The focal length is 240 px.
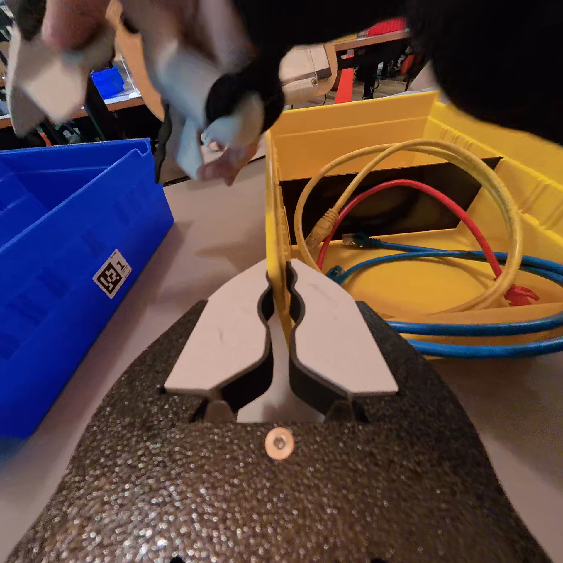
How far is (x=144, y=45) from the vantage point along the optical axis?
14.0 centimetres

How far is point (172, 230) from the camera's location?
0.32 metres

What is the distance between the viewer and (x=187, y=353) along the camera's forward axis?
7.3 centimetres

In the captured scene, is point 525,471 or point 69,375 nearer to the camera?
point 525,471

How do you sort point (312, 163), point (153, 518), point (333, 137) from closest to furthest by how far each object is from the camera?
1. point (153, 518)
2. point (333, 137)
3. point (312, 163)

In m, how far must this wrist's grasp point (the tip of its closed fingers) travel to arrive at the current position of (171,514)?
0.12

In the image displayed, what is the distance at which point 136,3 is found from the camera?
124mm

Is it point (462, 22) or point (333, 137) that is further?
point (333, 137)

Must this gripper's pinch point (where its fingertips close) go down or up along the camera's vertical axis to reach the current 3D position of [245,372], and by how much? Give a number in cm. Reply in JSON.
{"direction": "down", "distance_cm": 3.6}

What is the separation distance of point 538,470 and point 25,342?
1.024 feet

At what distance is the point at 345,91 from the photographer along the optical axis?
2.95 meters

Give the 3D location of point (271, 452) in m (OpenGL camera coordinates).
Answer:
(-0.002, -0.035, -0.049)

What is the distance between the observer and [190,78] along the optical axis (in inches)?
5.31

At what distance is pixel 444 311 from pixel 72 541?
0.21 metres

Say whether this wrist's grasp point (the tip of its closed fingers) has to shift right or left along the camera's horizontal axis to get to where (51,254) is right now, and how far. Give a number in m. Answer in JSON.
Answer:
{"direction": "left", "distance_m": 0.163}

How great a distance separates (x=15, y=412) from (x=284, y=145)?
35.2 centimetres

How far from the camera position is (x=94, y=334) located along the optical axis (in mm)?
211

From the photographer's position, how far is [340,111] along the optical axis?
287mm

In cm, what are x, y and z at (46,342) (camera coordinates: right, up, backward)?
(-16.7, -4.3, -16.8)

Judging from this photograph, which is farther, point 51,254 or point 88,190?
point 88,190

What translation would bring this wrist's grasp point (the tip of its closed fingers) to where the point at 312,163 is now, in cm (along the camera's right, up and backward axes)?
(4.3, 15.3, -18.5)

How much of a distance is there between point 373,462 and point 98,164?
0.39 metres

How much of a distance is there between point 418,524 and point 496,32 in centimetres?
11.5

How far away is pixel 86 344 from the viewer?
7.99 inches

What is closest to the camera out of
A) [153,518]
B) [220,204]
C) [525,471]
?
[153,518]

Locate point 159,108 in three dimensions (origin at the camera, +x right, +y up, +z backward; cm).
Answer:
(-16.9, 24.1, -32.9)

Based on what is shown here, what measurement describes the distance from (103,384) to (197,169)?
0.614 feet
